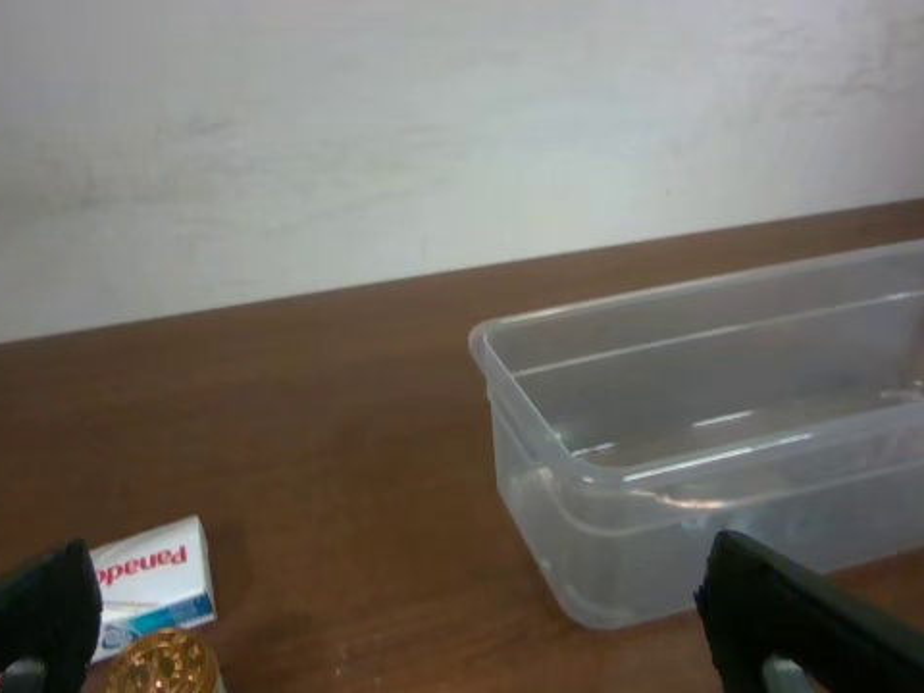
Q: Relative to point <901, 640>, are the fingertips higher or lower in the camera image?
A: The fingertips are higher in the camera image.
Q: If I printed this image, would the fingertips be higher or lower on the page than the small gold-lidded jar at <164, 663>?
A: The fingertips are higher in the image.
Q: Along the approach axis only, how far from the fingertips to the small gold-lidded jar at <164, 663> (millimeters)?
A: 78 mm from the fingertips.
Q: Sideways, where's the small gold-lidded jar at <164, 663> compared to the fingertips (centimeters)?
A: Just about 8.5 cm to the left.
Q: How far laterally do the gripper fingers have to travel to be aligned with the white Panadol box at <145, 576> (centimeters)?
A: 12.0 cm to the left to line up with the white Panadol box at <145, 576>.
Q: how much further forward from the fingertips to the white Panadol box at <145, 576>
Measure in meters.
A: 0.141 m in the pointing direction.
